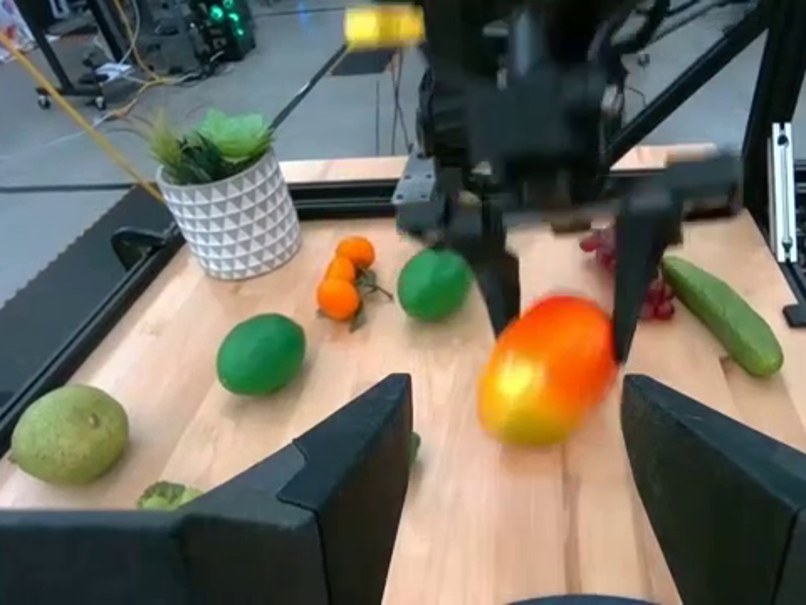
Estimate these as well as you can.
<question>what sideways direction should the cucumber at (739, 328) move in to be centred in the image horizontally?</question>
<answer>left</answer>
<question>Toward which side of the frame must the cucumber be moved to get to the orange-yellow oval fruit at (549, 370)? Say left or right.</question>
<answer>left</answer>
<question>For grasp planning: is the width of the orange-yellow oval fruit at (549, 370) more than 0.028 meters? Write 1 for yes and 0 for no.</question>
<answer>1</answer>
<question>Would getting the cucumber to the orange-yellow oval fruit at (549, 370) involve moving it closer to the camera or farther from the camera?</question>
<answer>closer</answer>
